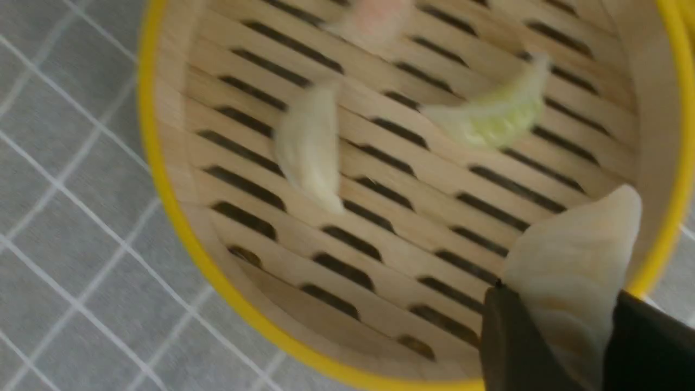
1. What is the true 3D distance from the green dumpling at <494, 117> to pixel <165, 100>?
14.2 centimeters.
2. How far away does pixel <101, 89> sit from the point where this was shot?
27.2 centimeters.
3. How far away does pixel <165, 100> sit from the point where this was shot?
21.4 centimeters.
